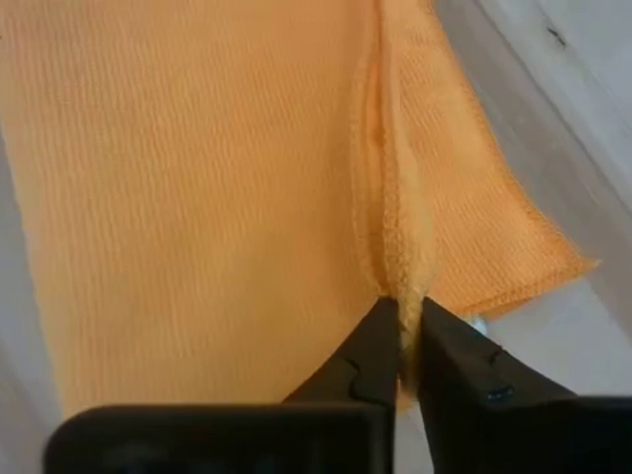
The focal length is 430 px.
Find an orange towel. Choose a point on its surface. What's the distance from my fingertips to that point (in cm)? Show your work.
Where the fingertips would meet: at (401, 312), depth ≈ 10.9 cm
Orange towel: at (262, 178), depth ≈ 15.0 cm
Forward = object depth - fingertip depth = 15.0 - 10.9 = 4.1 cm
Right of the fingertips ≈ -4.5 cm
Down from the fingertips ≈ -4.0 cm
Straight-line distance = sqrt(forward^2 + right^2 + down^2) = sqrt(4.1^2 + (-4.5)^2 + (-4.0)^2) = 7.3 cm
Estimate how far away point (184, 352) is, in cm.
13.3
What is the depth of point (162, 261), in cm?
13.7
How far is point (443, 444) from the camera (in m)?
0.07
